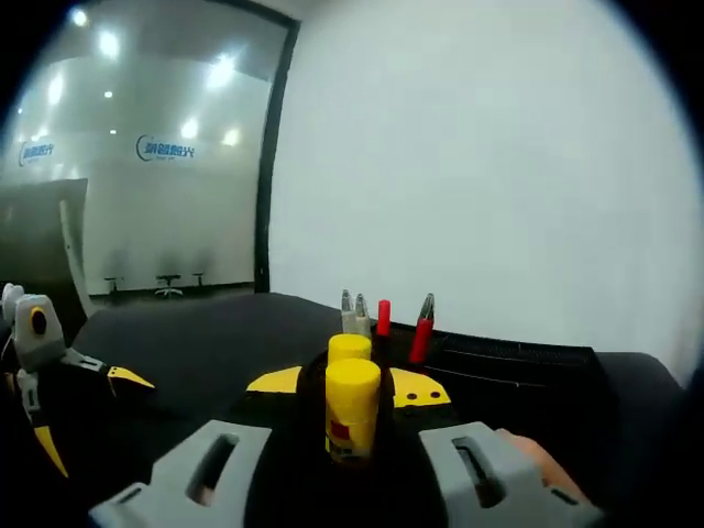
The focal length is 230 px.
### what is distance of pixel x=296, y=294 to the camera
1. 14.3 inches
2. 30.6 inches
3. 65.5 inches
2.

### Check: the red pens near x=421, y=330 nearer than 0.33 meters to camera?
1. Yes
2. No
1.

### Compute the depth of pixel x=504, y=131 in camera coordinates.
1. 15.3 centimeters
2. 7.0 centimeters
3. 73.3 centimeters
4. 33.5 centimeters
4.

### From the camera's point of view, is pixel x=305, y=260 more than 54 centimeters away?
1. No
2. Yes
2.

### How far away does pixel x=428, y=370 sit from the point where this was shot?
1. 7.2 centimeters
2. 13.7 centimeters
2.

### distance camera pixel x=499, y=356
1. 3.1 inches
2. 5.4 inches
2.

